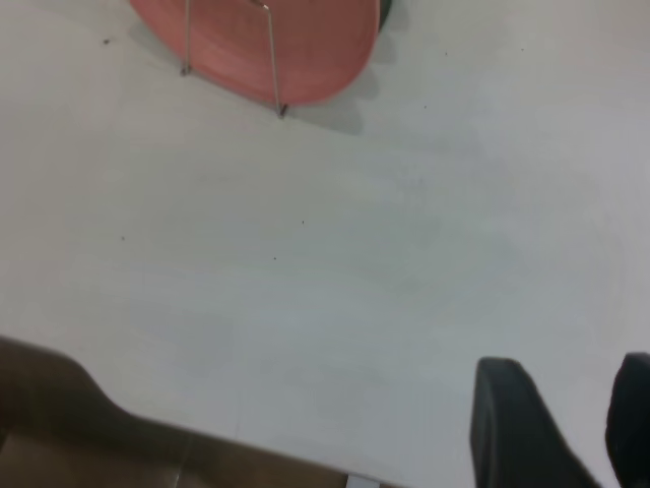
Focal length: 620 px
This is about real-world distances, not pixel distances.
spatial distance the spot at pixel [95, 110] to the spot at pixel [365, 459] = 32.2 cm
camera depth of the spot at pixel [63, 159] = 45.6 cm
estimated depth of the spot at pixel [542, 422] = 9.9 cm
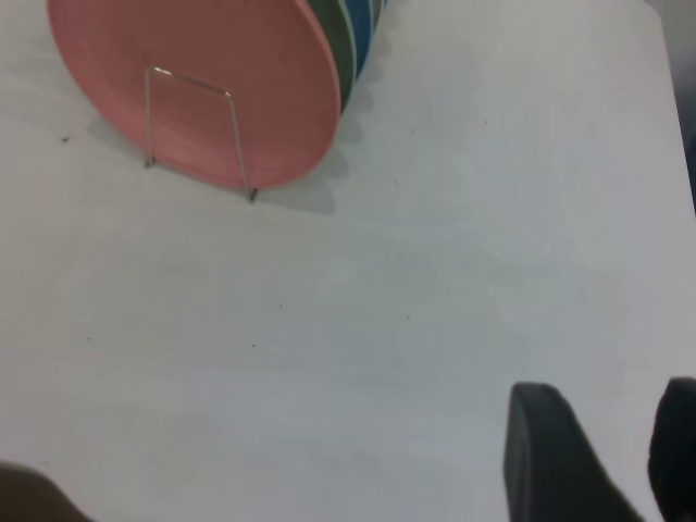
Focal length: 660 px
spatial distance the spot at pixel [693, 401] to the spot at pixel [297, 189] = 42.9 cm
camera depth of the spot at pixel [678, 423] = 11.9 cm
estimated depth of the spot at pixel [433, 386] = 45.1 cm
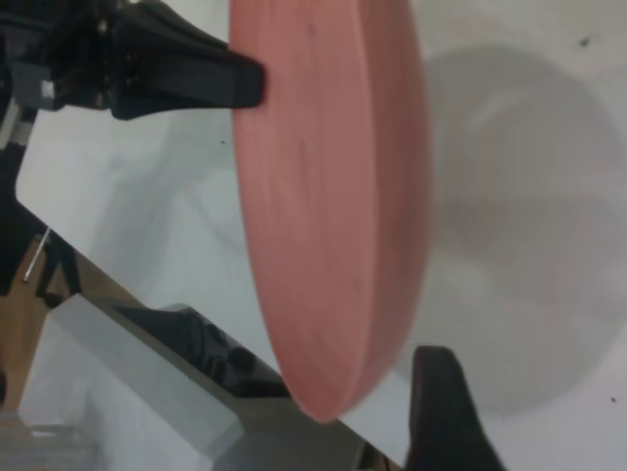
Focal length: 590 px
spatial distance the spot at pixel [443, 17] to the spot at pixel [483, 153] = 10.0 cm
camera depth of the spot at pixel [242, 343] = 44.0 cm
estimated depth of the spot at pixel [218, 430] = 102.5 cm
